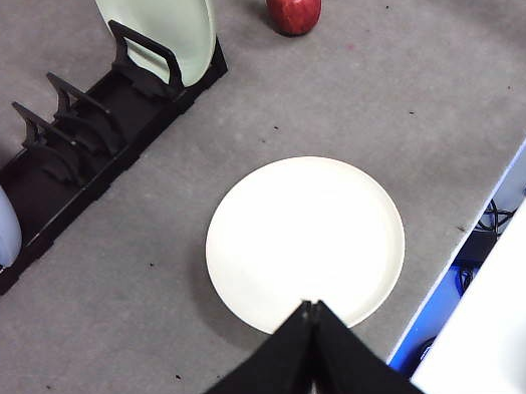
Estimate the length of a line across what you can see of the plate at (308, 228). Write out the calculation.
Real size: about 20.4 cm
Opposite edges: (205, 251), (403, 234)
Size in the image = sqrt((403 - 205)^2 + (251 - 234)^2) = 199 px
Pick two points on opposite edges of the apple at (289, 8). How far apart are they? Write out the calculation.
Real size: about 6.7 cm
Opposite edges: (268, 8), (320, 8)
Size in the image = 320 - 268 = 52 px
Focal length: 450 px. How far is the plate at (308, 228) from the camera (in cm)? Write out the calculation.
Distance = focal length * real size / size in the image = 450 * 20.4 / 199 = 46.1 cm
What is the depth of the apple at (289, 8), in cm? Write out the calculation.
Distance = focal length * real size / size in the image = 450 * 6.7 / 52 = 58.0 cm
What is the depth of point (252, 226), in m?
0.488
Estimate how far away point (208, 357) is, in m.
0.441
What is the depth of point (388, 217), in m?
0.474
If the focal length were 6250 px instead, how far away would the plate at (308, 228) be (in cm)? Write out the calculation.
Distance = focal length * real size / size in the image = 6250 * 20.4 / 199 = 640.7 cm
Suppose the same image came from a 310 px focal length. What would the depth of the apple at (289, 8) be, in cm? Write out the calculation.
Distance = focal length * real size / size in the image = 310 * 6.7 / 52 = 39.9 cm
